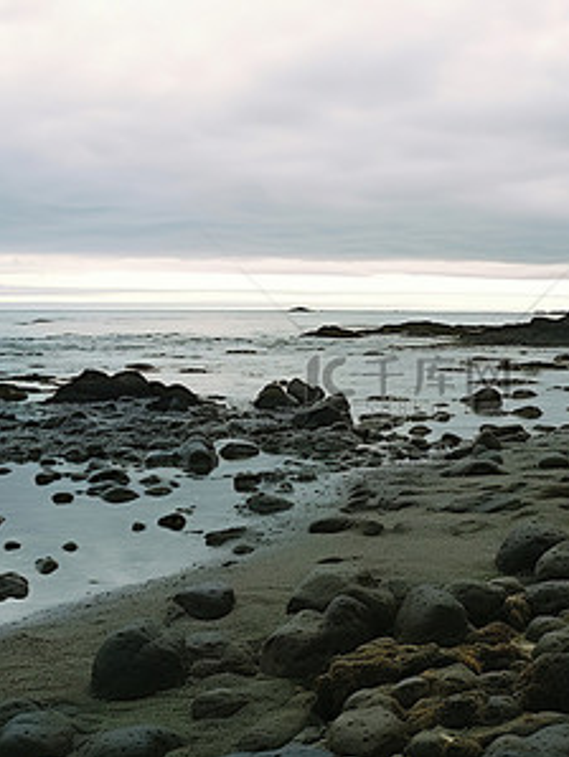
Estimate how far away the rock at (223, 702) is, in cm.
378.2
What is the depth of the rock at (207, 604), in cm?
515.6
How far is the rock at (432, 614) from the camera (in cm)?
429.7
